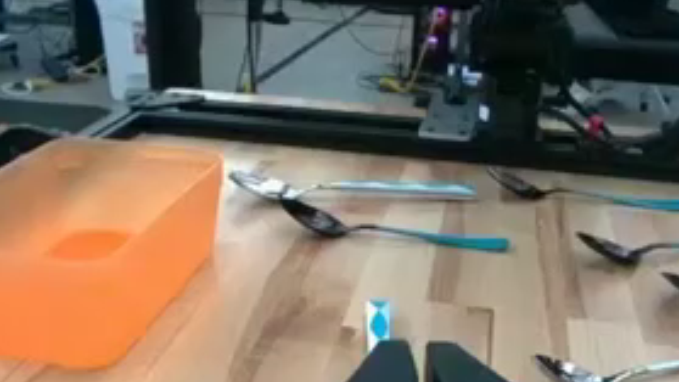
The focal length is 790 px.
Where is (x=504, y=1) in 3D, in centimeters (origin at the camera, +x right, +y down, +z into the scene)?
(14.0, -15.9, 67.3)

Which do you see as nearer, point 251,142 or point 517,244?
point 517,244

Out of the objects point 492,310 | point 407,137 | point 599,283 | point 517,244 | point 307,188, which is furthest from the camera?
point 407,137

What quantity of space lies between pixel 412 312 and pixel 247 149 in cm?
33.1

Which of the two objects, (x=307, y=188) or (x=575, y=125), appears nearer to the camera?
(x=307, y=188)

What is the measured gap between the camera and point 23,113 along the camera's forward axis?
3781mm

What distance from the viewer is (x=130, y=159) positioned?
1.841 feet

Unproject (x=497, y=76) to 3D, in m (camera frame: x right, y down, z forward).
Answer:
(0.147, -0.105, 0.738)

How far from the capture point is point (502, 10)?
689 millimetres

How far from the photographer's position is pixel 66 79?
4.40 meters

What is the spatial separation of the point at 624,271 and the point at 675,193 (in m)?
0.19

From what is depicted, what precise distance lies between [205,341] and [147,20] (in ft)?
5.64

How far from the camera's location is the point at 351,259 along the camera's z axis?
54.3 centimetres

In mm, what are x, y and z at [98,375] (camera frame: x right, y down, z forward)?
(-125, 96, 405)

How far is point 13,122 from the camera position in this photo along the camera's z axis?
143.96 inches

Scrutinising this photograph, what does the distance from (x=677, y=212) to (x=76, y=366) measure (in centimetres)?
48.4

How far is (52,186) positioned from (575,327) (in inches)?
14.20

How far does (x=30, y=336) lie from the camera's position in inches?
15.90

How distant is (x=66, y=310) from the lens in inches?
15.42

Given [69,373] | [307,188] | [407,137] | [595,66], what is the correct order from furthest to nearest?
[595,66] > [407,137] > [307,188] > [69,373]

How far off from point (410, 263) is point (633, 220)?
20.6cm

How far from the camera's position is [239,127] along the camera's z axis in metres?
0.79

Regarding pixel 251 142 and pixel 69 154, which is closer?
pixel 69 154
